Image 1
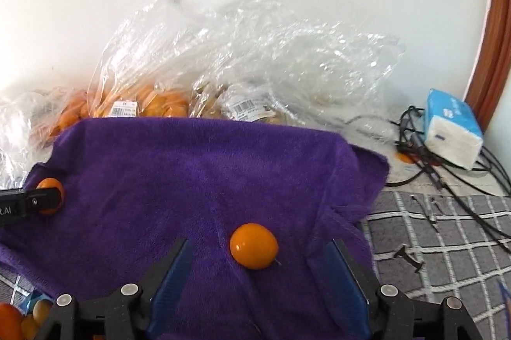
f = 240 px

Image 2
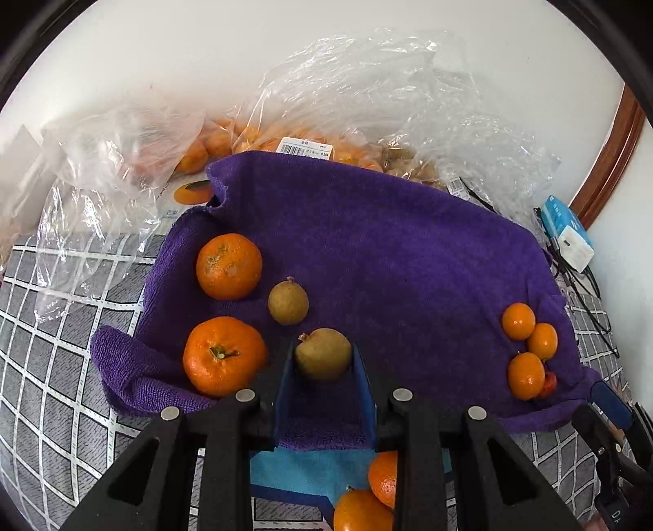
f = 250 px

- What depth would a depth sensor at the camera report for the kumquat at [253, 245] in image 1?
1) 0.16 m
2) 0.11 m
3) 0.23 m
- 1
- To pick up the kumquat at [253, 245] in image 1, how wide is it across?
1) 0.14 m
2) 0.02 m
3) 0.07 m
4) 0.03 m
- 4
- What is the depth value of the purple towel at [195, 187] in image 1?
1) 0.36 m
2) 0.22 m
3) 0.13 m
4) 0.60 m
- 2
